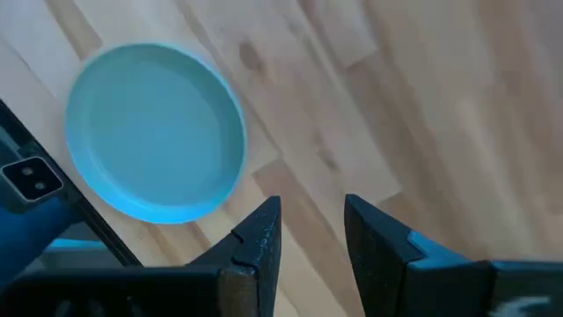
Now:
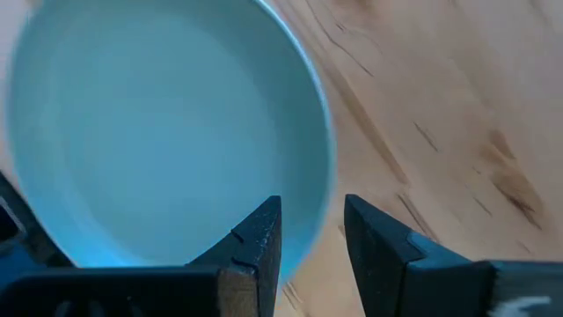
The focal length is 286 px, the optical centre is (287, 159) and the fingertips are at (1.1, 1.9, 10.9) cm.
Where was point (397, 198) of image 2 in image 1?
[278, 162]
